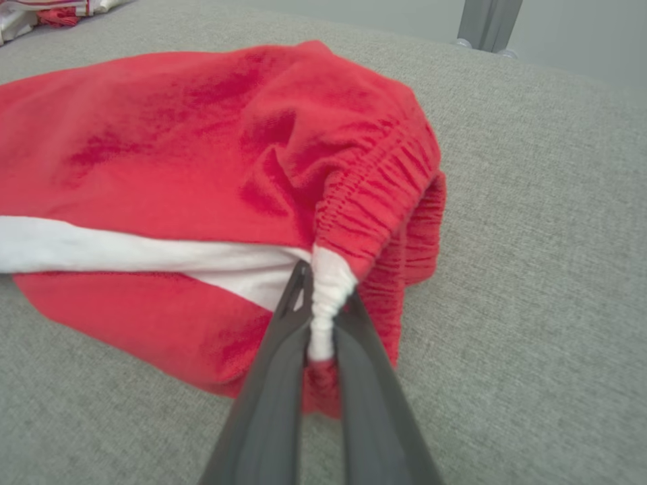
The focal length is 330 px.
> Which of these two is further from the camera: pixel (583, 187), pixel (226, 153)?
Farther: pixel (583, 187)
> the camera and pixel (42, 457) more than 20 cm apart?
No
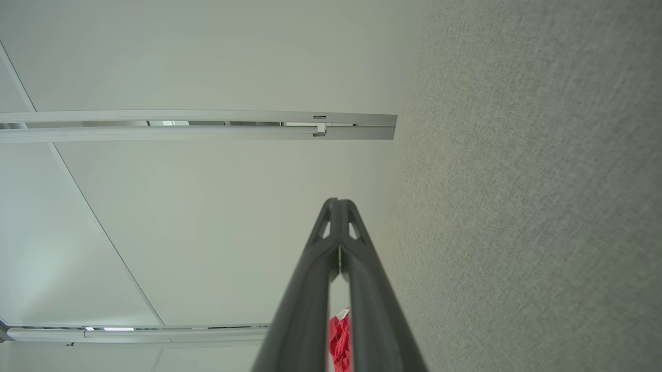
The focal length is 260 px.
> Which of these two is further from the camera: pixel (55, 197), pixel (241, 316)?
Farther: pixel (241, 316)
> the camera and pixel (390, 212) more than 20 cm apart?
Yes
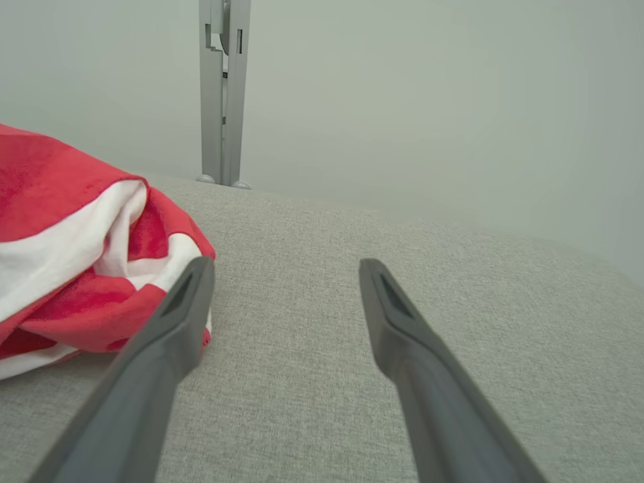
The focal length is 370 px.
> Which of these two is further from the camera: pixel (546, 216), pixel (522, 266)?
Farther: pixel (546, 216)
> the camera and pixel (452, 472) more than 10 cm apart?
No
